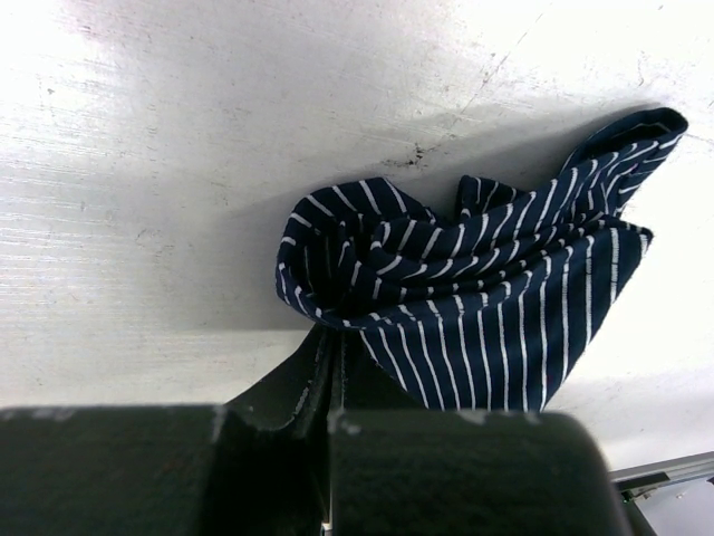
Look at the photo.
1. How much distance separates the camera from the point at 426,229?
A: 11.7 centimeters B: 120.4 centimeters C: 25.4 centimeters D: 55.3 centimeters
A: 11.7 centimeters
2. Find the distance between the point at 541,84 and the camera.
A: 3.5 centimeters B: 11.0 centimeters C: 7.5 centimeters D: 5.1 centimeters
B: 11.0 centimeters
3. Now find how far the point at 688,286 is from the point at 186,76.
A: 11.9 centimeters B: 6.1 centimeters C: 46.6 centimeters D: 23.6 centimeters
D: 23.6 centimeters
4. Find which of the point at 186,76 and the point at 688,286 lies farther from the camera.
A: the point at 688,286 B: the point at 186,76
A: the point at 688,286
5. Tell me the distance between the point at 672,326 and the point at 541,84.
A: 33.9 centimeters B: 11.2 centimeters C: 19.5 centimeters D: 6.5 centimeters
C: 19.5 centimeters
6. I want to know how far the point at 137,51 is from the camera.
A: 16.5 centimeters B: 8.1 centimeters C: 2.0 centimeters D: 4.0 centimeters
B: 8.1 centimeters
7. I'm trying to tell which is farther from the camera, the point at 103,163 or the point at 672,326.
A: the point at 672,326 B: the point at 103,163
A: the point at 672,326
